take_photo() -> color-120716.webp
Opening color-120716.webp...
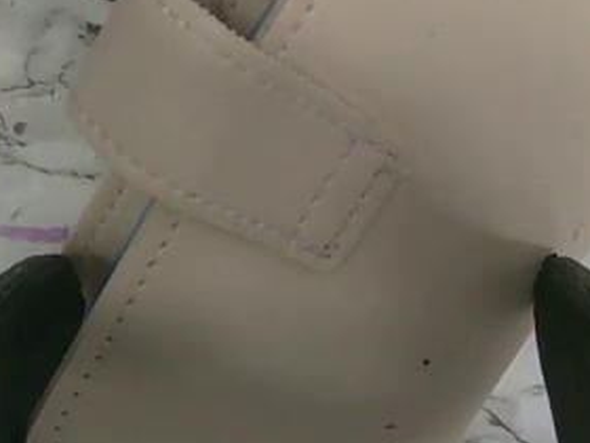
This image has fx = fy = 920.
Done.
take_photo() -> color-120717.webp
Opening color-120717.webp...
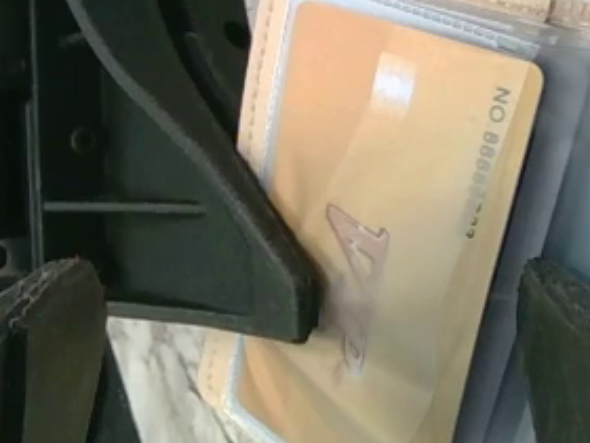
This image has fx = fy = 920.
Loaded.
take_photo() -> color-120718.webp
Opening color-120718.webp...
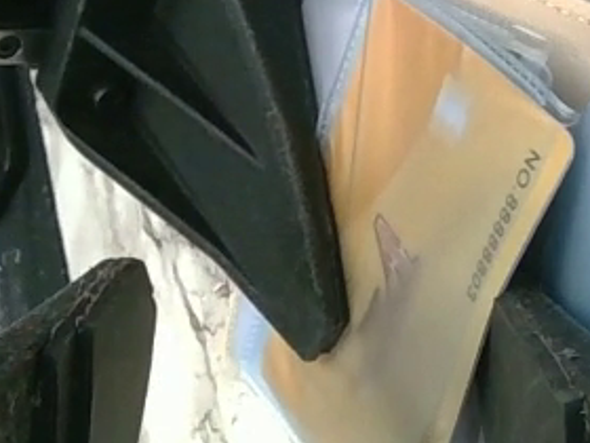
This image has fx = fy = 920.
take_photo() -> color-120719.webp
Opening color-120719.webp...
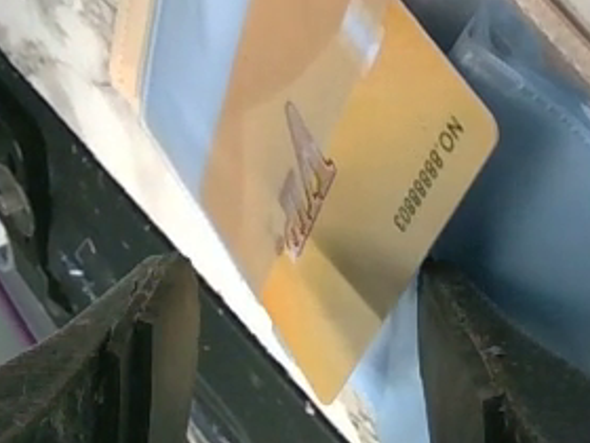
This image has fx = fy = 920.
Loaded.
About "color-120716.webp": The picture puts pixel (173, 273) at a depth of 12.4 cm.
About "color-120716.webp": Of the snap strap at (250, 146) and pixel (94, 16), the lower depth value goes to the snap strap at (250, 146).
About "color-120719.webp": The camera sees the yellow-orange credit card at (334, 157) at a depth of 14.4 cm.
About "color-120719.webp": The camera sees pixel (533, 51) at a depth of 11.6 cm.
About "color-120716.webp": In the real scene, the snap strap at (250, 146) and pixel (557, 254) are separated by 5.8 cm, point to point.
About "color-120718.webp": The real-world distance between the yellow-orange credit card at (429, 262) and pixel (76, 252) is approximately 24.7 cm.
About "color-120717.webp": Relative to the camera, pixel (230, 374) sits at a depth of 19.9 cm.
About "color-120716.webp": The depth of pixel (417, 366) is 14.5 cm.
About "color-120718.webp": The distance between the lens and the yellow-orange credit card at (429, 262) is 15.5 cm.
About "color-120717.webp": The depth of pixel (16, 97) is 22.4 cm.
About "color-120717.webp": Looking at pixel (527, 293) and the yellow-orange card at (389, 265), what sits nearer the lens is pixel (527, 293).
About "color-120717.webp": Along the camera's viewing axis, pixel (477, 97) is 14.3 cm out.
